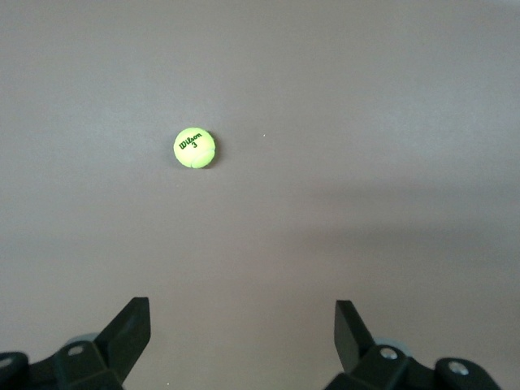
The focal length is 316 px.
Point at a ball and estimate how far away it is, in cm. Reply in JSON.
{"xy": [194, 148], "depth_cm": 51.0}
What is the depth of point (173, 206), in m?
0.586
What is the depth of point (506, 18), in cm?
54.6
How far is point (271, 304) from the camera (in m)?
0.614
